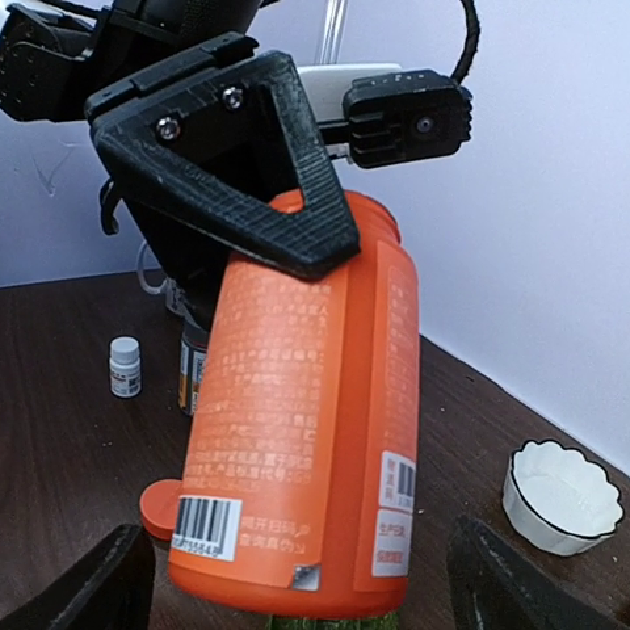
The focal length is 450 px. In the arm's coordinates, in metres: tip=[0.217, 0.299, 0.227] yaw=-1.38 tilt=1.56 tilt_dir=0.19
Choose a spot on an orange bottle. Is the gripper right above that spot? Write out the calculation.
Orange bottle: pixel (294, 517)
Where the gripper would land: (301, 550)
Offset right in the picture ≈ -0.006 m
Offset up in the picture ≈ -0.010 m (measured parallel to the ground, though from here the point appears above the landing spot)
Picture right, in the arm's axes = (cos(yaw), sin(yaw)) = (cos(-1.38), sin(-1.38)) = (0.190, -0.982)
Picture up, in the arm's axes = (-sin(yaw), cos(yaw)) = (0.982, 0.190)
Move = offset right × picture right + offset up × picture up = -0.006 × (0.190, -0.982) + (-0.010) × (0.982, 0.190) = (-0.011, 0.004) m
Goal = tip + move = (0.217, 0.299) + (-0.011, 0.004) = (0.206, 0.303) m
Length of the move = √((-0.011)² + 0.004²) = 0.012 m
Lined up (within 0.02 m)? 0.012 < 0.02, so yes
